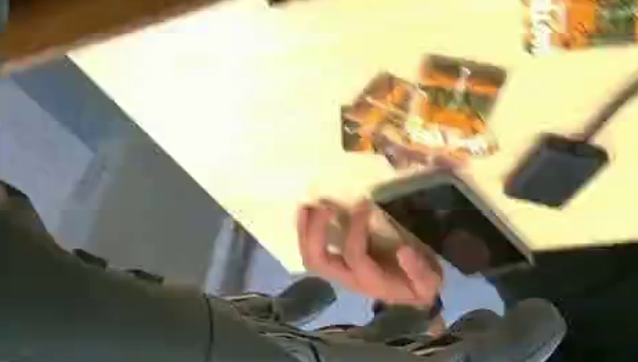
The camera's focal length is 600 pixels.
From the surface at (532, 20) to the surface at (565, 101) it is 0.10 metres.
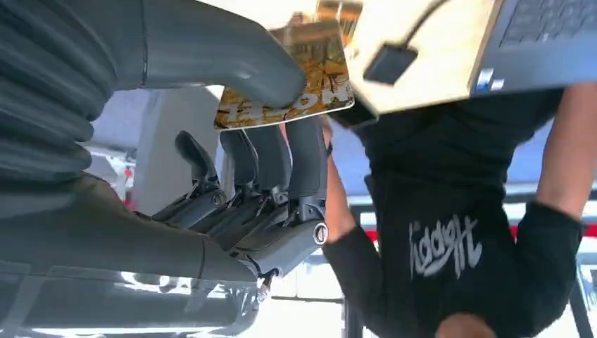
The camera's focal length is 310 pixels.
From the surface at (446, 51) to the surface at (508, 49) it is 0.10 metres.
